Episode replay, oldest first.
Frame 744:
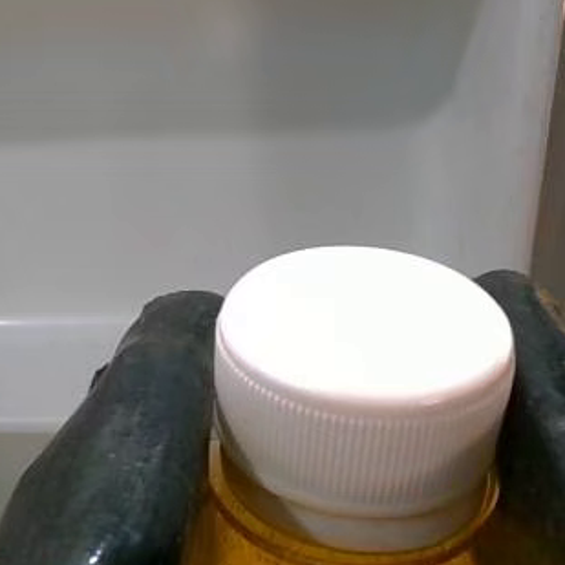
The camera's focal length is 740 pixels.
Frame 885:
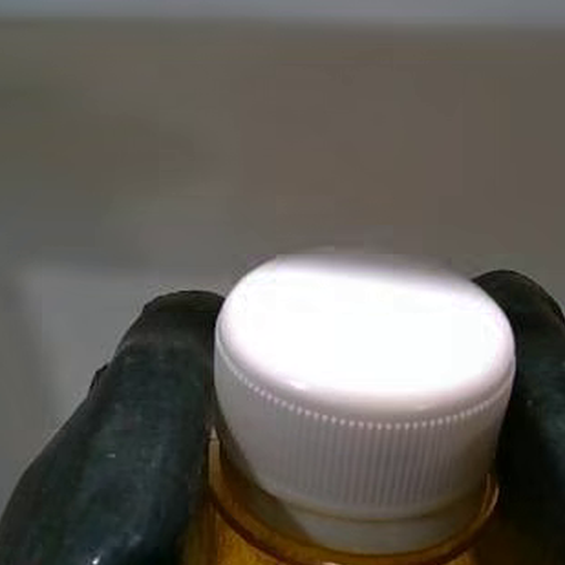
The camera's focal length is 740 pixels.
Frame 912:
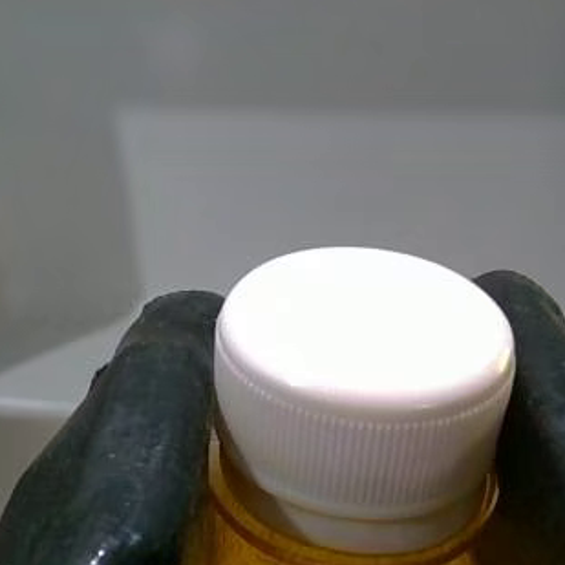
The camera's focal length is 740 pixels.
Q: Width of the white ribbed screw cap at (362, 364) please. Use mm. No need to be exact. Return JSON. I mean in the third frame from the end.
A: {"answer_mm": 27}
